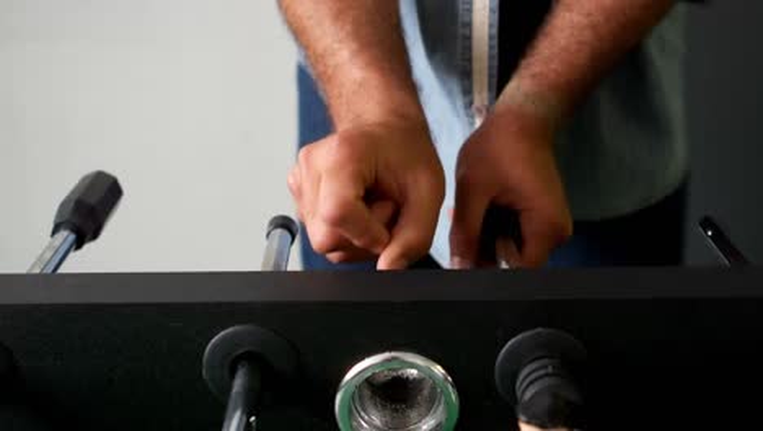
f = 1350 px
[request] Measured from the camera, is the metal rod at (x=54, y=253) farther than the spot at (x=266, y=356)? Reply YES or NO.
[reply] YES
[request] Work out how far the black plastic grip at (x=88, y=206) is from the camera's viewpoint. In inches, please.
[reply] 39.9
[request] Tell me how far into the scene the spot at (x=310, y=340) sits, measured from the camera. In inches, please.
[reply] 30.2
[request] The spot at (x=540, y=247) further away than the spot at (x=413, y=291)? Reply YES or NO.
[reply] YES
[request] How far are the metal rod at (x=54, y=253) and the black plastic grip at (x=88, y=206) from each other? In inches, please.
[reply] 2.7
